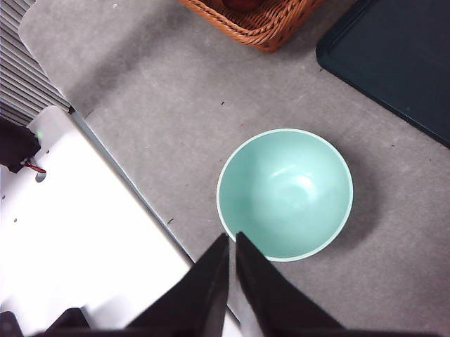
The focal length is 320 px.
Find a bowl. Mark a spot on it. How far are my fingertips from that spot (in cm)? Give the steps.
Where the fingertips would meet: at (233, 243), depth ≈ 12.3 cm
Bowl: at (285, 193), depth ≈ 33.2 cm
Forward = object depth − fingertip depth = 33.2 − 12.3 = 20.9 cm
Right of the fingertips ≈ 5.6 cm
Down from the fingertips ≈ -0.3 cm
Total distance = √(forward² + right² + down²) = √(20.9² + 5.6² + (-0.3)²) = 21.6 cm
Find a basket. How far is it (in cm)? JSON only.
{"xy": [260, 17], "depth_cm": 41.2}
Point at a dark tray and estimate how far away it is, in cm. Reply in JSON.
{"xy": [394, 57], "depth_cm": 33.9}
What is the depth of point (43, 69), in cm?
54.0
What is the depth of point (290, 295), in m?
0.078
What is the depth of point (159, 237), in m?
0.362
